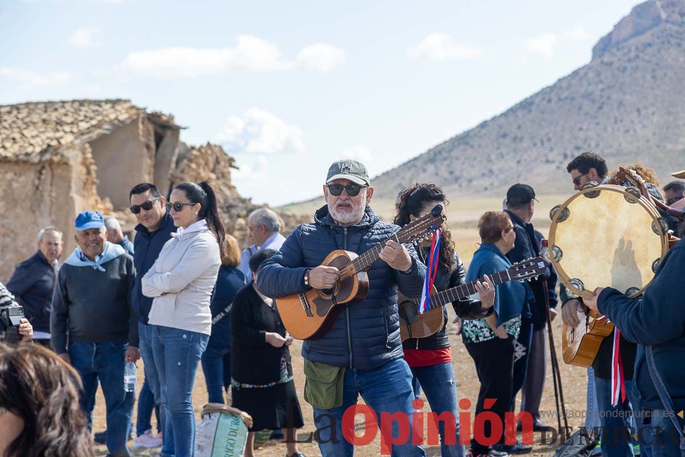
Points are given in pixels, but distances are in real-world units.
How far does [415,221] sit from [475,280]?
1.40 meters

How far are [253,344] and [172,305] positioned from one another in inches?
33.1

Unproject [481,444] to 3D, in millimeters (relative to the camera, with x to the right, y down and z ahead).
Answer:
(1065, 1655, 5883)

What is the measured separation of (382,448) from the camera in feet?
17.8

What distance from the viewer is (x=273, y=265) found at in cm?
447

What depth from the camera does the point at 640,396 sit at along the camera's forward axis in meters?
3.64

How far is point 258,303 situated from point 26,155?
37.7 feet

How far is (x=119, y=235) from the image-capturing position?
796 centimetres

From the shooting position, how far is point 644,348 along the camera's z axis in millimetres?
3568

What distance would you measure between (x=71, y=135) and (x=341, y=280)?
558 inches

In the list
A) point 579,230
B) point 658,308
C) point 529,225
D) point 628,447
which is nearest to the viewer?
point 658,308

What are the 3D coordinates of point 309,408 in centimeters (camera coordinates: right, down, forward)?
(-37, 203, 869)

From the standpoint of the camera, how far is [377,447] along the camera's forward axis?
6824 mm

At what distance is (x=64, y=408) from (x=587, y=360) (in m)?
3.44

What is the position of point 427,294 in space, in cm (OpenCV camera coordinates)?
(47, 37, 425)

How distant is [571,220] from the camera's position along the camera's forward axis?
13.1 ft

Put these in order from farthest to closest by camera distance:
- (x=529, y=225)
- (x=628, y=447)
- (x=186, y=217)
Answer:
(x=529, y=225)
(x=186, y=217)
(x=628, y=447)

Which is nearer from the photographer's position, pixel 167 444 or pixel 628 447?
pixel 628 447

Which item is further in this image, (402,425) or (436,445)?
(436,445)

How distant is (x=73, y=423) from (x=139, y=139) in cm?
1721

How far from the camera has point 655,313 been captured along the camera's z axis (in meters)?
3.28

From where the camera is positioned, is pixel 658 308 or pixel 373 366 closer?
pixel 658 308

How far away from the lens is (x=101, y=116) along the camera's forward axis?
715 inches
